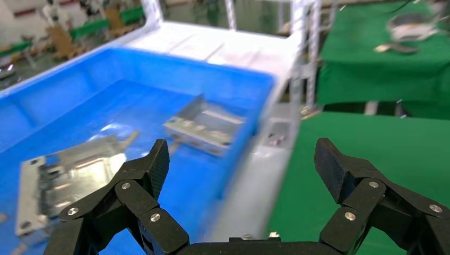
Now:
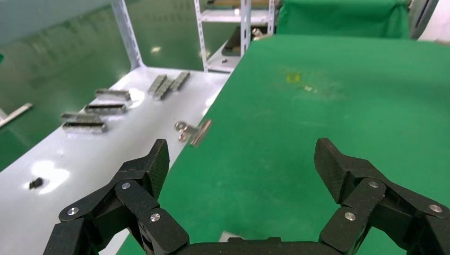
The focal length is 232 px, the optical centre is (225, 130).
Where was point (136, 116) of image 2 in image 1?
hidden
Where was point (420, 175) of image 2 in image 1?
out of view
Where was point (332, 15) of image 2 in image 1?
[377, 73]
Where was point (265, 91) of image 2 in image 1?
[324, 197]
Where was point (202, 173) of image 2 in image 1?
out of view
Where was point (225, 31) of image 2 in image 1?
hidden
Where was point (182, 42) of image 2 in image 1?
hidden
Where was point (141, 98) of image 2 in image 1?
hidden
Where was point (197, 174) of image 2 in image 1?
out of view
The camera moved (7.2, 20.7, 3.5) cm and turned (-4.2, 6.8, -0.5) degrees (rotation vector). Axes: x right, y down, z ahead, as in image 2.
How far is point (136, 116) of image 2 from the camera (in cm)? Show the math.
Match in image 1: hidden, so can't triangulate
Depth by eye ≈ 68.8 cm
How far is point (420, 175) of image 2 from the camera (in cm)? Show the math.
Match in image 1: out of view, so can't triangulate
Depth by eye ≈ 34.3 cm
